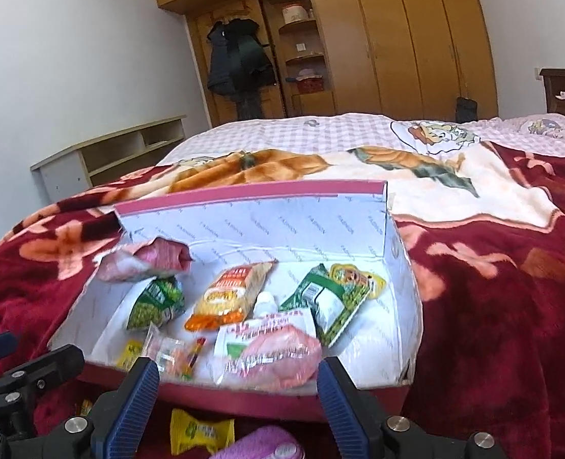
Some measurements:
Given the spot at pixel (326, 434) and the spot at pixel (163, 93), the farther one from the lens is the spot at pixel (163, 93).
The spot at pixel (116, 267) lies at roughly 23.4 cm from the camera.
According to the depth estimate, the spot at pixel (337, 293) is 22.5 cm from the camera.
